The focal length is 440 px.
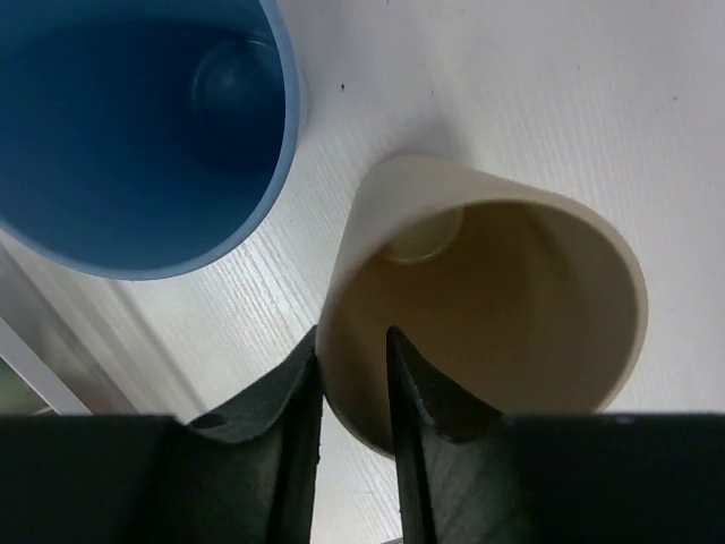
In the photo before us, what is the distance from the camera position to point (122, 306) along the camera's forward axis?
0.257m

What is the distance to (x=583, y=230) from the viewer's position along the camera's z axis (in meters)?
0.117

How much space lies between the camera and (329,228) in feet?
0.783

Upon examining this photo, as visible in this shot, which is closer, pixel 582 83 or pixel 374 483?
pixel 582 83

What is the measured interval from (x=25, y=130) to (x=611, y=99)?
23.8 centimetres

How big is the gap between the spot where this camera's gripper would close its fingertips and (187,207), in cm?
7.3

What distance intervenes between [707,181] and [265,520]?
0.266m

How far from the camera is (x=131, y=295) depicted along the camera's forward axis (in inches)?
10.01

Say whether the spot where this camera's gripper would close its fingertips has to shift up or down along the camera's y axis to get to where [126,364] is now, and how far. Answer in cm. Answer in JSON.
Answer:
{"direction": "down", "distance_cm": 3.5}

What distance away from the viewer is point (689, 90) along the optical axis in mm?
212

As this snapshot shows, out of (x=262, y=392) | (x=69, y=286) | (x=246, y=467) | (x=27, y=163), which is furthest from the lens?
(x=69, y=286)

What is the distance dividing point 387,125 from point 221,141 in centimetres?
8.4

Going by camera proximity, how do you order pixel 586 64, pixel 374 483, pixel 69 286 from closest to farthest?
pixel 586 64 → pixel 69 286 → pixel 374 483

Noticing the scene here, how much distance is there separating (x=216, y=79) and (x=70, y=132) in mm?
93

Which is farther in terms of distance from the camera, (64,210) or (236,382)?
(236,382)

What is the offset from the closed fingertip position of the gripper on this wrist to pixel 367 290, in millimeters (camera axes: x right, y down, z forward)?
(5, -13, 58)

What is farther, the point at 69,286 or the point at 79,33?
the point at 69,286

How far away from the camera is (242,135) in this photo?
0.222 meters

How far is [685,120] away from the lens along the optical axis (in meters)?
0.216

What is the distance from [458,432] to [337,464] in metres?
0.253

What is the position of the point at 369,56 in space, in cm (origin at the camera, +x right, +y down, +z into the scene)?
(0.4, -10.3, 20.9)

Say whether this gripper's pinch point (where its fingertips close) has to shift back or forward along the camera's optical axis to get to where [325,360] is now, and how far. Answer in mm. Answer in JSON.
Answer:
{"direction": "back", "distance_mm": 32}

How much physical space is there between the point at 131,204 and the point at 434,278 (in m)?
0.139

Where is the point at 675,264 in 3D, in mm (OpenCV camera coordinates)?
(174, -5, 243)

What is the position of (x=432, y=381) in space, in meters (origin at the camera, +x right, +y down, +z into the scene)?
(0.016, 0.023, 0.096)

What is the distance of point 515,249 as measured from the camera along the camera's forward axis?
175 millimetres

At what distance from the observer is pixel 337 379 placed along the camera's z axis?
0.419ft
